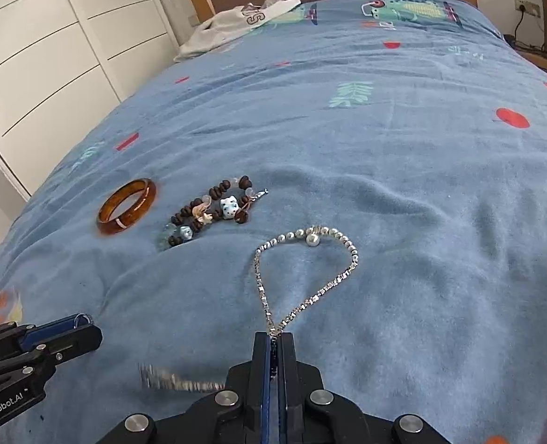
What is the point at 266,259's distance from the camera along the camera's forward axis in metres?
0.17

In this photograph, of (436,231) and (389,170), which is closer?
(436,231)

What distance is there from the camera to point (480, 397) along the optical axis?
0.269 ft

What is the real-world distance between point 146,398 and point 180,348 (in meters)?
0.04

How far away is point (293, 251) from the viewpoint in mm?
170

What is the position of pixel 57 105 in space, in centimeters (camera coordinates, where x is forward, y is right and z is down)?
(95.1, -95.6, -57.3)

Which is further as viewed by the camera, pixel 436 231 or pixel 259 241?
pixel 259 241

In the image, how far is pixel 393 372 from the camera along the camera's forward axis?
105mm

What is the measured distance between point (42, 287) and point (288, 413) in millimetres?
313

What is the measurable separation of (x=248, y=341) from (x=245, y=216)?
0.09 metres

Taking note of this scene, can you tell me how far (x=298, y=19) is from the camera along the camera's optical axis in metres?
0.98

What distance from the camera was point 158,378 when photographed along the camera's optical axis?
0.13 meters

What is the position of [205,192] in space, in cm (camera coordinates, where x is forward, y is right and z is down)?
(24.0, -5.7, -2.6)

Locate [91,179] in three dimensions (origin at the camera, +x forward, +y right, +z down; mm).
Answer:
(368, -269, -74)

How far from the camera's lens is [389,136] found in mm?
237

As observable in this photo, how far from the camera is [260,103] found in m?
0.36

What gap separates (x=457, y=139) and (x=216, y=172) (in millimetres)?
222

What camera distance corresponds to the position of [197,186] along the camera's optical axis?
0.25 meters

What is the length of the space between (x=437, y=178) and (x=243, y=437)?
0.20m

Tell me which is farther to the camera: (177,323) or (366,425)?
(177,323)

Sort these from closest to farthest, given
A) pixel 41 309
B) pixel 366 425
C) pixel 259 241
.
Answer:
pixel 366 425 < pixel 259 241 < pixel 41 309

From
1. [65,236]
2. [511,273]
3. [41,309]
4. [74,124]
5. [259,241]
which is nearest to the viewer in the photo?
[511,273]

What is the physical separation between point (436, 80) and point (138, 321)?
1.480 feet
